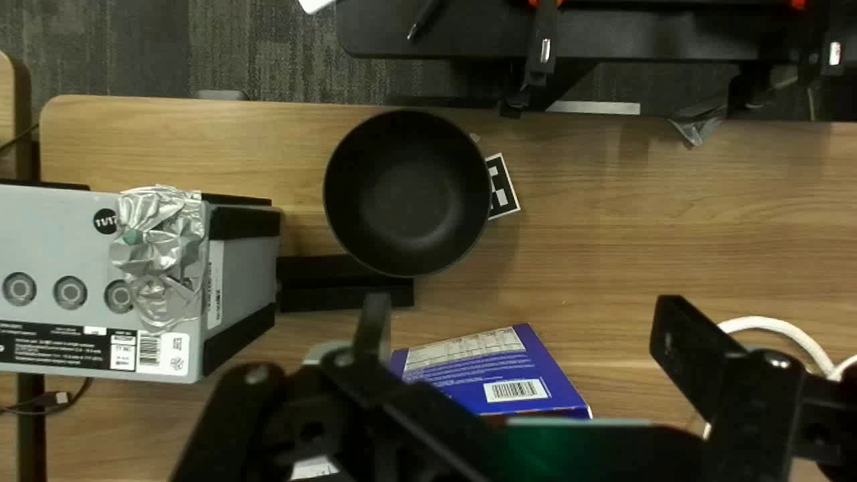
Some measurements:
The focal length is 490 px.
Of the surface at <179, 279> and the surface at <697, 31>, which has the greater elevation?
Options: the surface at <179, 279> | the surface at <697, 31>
the surface at <179, 279>
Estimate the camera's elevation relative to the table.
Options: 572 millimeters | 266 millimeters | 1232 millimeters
572 millimeters
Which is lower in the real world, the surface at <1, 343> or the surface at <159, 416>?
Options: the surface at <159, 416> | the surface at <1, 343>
the surface at <159, 416>
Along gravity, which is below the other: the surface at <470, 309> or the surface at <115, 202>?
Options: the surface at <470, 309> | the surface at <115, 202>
the surface at <470, 309>
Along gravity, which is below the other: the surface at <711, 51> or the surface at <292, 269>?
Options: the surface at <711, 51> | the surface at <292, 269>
the surface at <292, 269>
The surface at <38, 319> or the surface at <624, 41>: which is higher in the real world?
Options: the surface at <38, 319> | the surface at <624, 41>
the surface at <38, 319>
